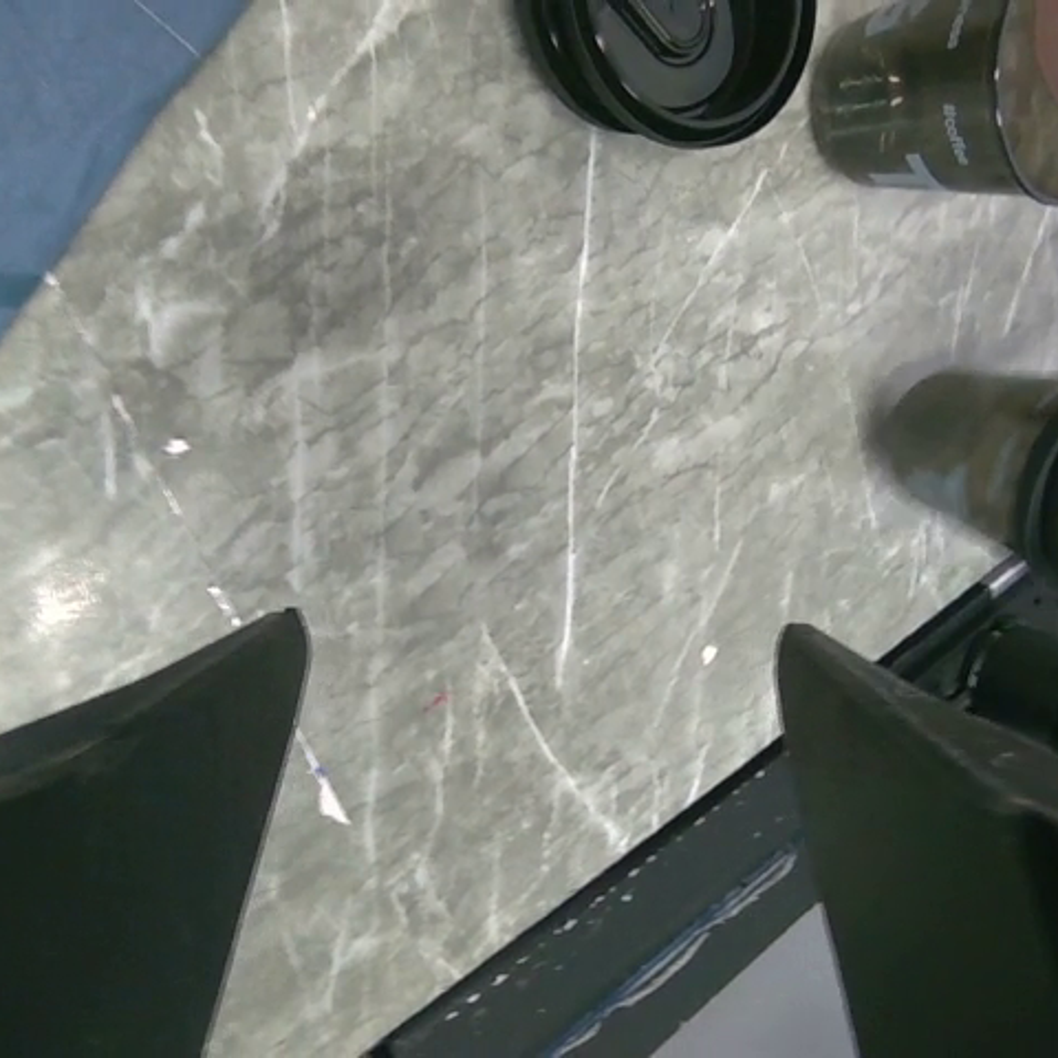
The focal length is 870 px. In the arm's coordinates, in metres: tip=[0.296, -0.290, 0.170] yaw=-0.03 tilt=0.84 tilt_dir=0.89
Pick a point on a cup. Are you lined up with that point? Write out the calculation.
Cup: pixel (1003, 98)
Spot straight below the gripper: (283, 490)
Gap right in the picture ≈ 0.213 m
Gap up in the picture ≈ 0.125 m
Picture right, in the arm's axes = (cos(yaw), sin(yaw)) = (cos(-0.03), sin(-0.03)) = (1.000, -0.030)
Picture up, in the arm's axes = (-sin(yaw), cos(yaw)) = (0.030, 1.000)
Move = gap right × picture right + gap up × picture up = 0.213 × (1.000, -0.030) + 0.125 × (0.030, 1.000) = (0.217, 0.119) m
New position = tip + move = (0.296, -0.290) + (0.217, 0.119) = (0.513, -0.171) m
Length of the move = √(0.217² + 0.119²) = 0.247 m
Lined up (within 0.02 m)? 0.247 ≥ 0.02, so no
